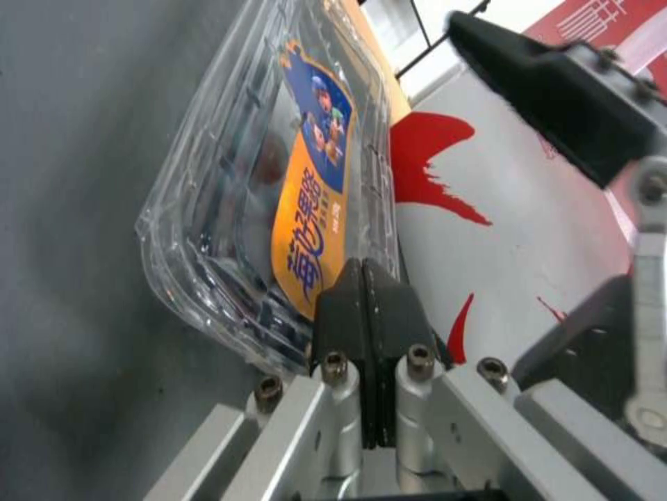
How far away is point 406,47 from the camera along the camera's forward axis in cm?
281.4

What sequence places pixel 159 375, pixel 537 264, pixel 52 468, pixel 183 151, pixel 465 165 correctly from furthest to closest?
pixel 465 165 → pixel 537 264 → pixel 183 151 → pixel 159 375 → pixel 52 468

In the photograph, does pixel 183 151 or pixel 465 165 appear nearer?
pixel 183 151

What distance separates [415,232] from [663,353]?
0.818 feet

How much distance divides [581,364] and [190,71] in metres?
0.17

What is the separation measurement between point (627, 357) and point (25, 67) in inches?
6.90

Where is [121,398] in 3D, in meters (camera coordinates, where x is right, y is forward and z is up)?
(-0.056, 0.088, -0.029)

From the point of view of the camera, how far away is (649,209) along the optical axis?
77 mm

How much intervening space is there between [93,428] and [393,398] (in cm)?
7.9

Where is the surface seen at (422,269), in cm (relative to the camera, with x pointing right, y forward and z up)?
(8.4, 31.5, -1.2)

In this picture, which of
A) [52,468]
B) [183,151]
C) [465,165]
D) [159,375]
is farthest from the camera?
[465,165]

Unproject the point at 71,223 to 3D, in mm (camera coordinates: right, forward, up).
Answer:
(-71, 91, 6)

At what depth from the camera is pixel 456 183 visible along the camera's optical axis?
0.999 ft

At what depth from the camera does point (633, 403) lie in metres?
0.09

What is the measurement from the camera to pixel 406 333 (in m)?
0.11

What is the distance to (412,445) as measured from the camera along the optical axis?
0.313ft

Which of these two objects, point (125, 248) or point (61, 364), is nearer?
point (61, 364)

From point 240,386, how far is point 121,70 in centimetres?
9.8

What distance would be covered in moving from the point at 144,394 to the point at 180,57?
11.1cm

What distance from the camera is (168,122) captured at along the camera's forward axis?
13.1 cm

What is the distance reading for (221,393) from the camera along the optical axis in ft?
0.39

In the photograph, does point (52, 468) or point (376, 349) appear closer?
point (52, 468)

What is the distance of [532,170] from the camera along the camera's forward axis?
0.27 metres
